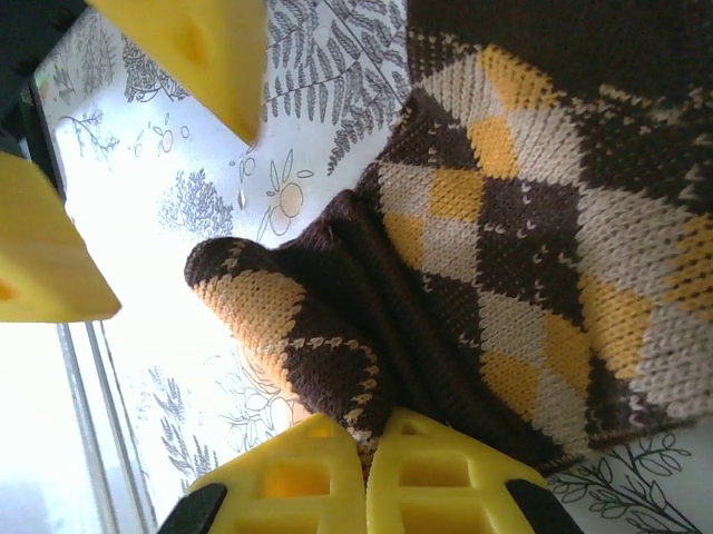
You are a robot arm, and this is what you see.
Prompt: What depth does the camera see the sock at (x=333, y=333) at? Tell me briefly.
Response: Approximately 82 mm.

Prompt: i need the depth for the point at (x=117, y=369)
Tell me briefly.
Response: 210 mm.

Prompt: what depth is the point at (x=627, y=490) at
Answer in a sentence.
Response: It's about 79 mm away.

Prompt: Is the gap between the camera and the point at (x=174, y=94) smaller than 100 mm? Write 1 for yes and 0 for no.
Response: 0

